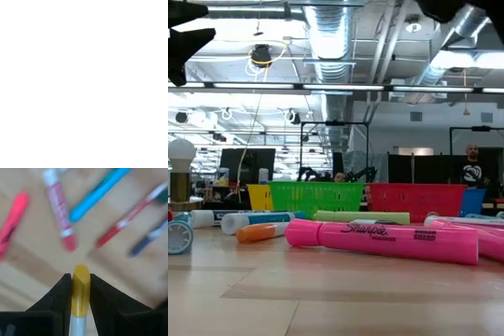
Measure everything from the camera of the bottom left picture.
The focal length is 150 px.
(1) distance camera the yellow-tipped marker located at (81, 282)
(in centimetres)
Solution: 9.4
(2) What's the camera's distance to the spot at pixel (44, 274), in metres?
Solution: 0.251
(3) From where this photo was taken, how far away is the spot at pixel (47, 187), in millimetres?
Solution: 199
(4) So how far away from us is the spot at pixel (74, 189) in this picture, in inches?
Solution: 8.3
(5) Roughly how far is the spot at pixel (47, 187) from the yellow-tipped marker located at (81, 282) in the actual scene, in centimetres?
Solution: 15.7
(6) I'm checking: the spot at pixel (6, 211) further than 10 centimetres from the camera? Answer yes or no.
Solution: yes
